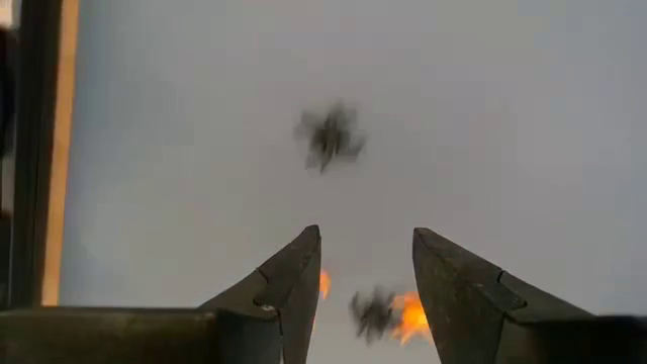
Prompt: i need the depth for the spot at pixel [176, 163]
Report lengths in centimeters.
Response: About 18.2 cm.

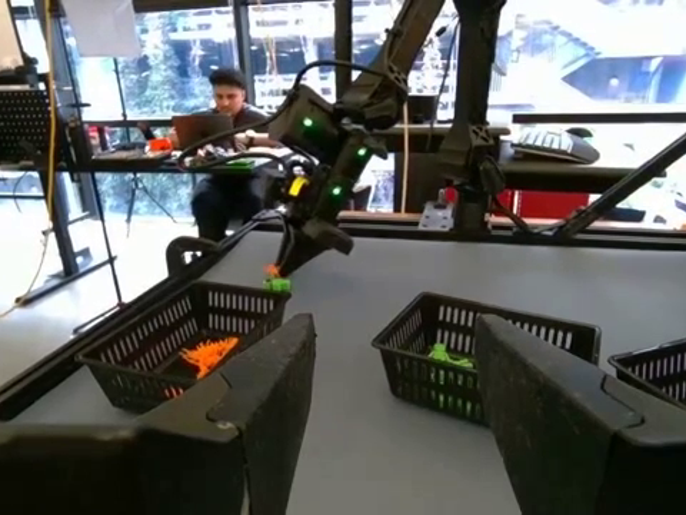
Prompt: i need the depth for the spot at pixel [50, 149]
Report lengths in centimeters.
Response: About 208.0 cm.

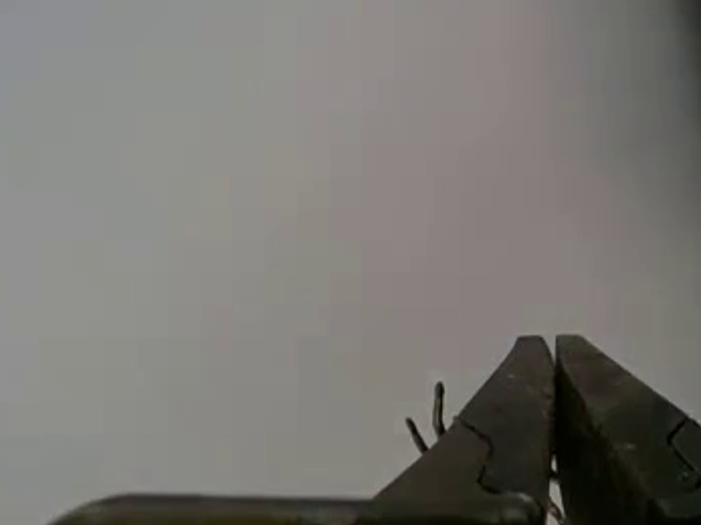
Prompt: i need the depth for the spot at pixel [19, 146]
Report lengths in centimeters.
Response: About 20.0 cm.

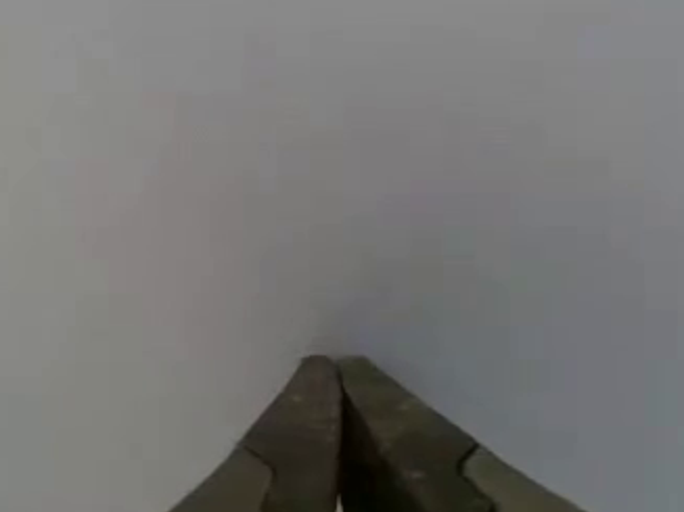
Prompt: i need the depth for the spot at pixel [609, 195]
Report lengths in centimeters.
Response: About 11.3 cm.

